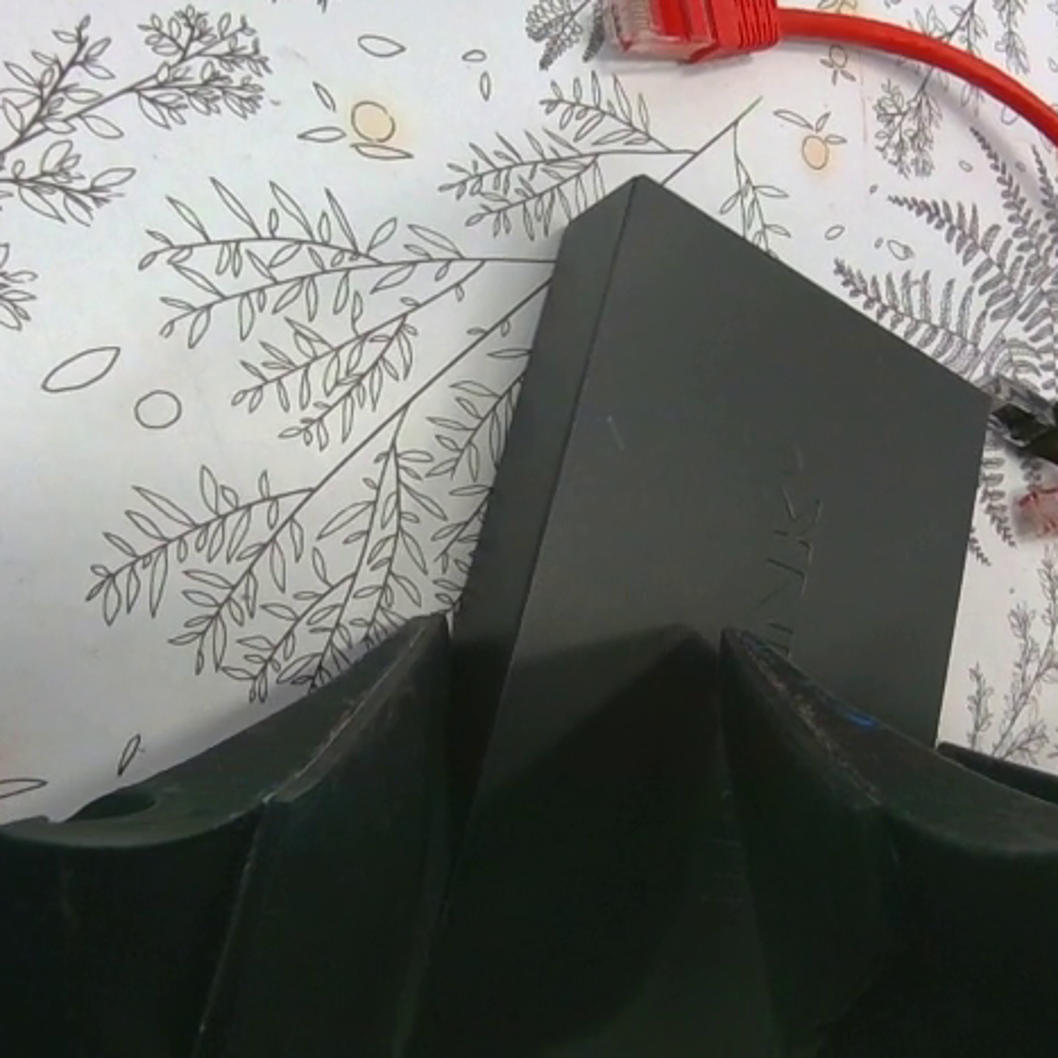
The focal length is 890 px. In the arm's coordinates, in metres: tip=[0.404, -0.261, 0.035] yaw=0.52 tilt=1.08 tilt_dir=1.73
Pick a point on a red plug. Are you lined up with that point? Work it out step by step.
Red plug: pixel (660, 21)
Spot straight below the gripper: (586, 645)
Offset right in the image ≈ 0.021 m
Offset up in the image ≈ 0.124 m
Image right, in the arm's axes = (cos(yaw), sin(yaw)) = (cos(0.52), sin(0.52)) = (0.868, 0.497)
Image up, in the arm's axes = (-sin(yaw), cos(yaw)) = (-0.497, 0.868)
Move = offset right * image right + offset up * image up = 0.021 * (0.868, 0.497) + 0.124 * (-0.497, 0.868) = (-0.043, 0.118) m
Goal = tip + move = (0.404, -0.261) + (-0.043, 0.118) = (0.361, -0.143) m
Distance to move = sqrt((-0.043)^2 + 0.118^2) = 0.126 m
Lined up (within 0.02 m)? 0.126 >= 0.02, so no
